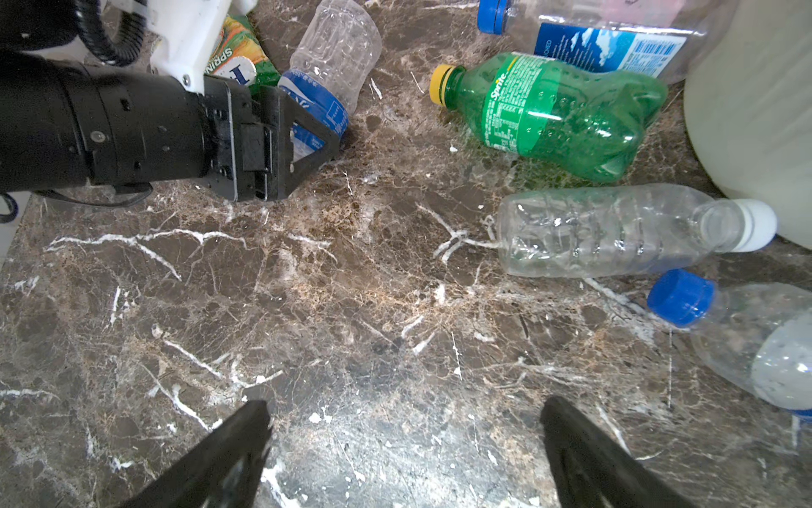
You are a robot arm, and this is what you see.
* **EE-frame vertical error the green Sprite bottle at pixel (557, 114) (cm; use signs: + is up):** +7.9
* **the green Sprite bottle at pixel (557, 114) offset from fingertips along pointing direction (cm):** 13.8
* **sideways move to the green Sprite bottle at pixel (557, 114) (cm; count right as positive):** +10.1
